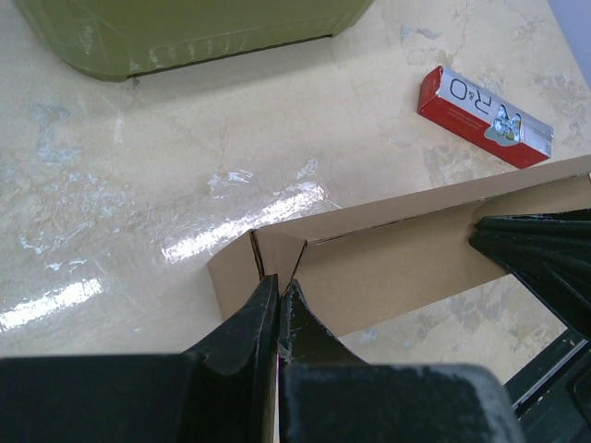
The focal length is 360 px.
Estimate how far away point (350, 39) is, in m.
0.437
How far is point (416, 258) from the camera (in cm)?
19.7
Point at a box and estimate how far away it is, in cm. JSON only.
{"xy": [452, 101], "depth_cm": 42.2}
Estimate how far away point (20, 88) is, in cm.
30.5
